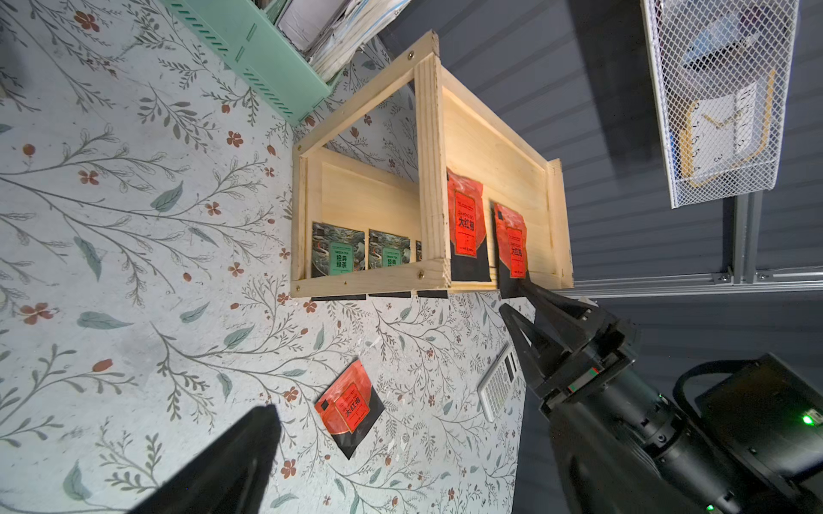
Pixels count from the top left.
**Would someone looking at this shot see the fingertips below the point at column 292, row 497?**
No.

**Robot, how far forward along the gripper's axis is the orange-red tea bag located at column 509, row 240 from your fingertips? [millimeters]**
211 mm ahead.

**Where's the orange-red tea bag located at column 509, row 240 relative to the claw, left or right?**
Confirmed: right.

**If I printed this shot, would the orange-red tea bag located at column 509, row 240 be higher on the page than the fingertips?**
Yes.

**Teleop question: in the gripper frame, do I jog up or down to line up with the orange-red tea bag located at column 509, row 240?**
It's down.

